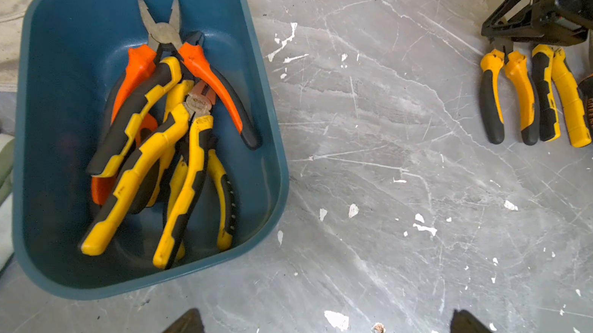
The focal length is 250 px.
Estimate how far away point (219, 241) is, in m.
0.206
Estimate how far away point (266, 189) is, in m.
0.234
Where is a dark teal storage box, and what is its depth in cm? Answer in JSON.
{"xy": [83, 24], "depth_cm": 23.3}
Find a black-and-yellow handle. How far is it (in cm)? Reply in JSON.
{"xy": [106, 163], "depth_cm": 17.3}
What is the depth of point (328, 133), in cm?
26.3
